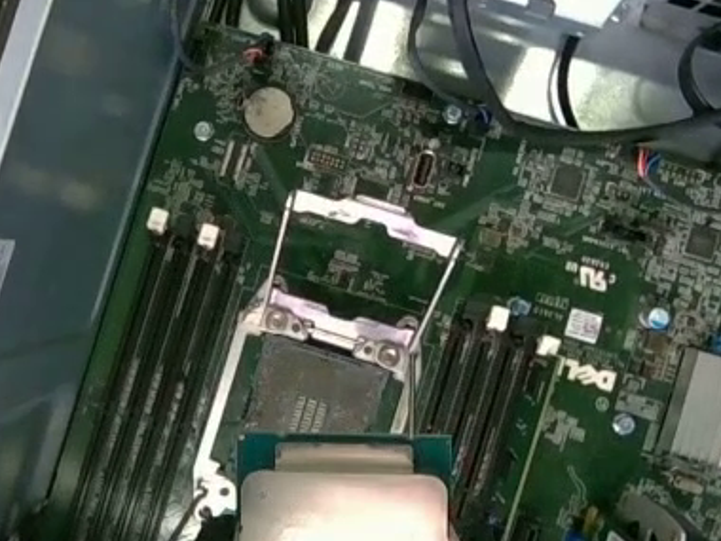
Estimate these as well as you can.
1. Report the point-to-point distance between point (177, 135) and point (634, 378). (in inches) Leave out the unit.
8.2
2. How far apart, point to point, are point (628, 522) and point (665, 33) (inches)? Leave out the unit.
7.9
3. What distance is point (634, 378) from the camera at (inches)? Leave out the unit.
12.2
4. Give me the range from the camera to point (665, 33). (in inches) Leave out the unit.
12.9
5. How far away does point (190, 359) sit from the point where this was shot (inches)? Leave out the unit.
11.9
